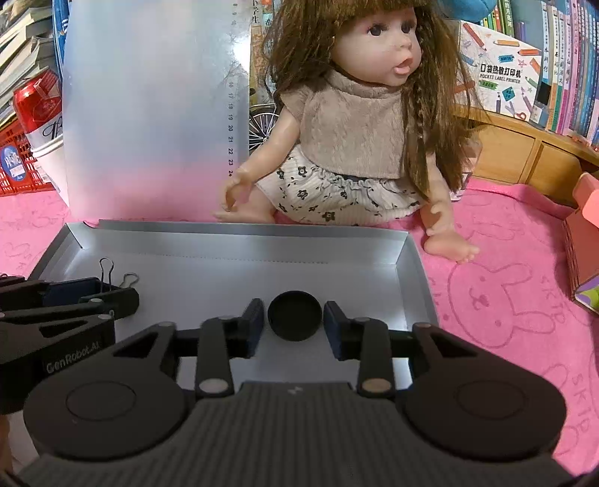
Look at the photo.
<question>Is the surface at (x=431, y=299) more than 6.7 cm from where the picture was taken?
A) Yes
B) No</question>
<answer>A</answer>
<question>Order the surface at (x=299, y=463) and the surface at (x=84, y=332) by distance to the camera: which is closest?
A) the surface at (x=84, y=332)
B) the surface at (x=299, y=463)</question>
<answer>B</answer>
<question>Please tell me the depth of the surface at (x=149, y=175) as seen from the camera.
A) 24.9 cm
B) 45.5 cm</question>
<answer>A</answer>
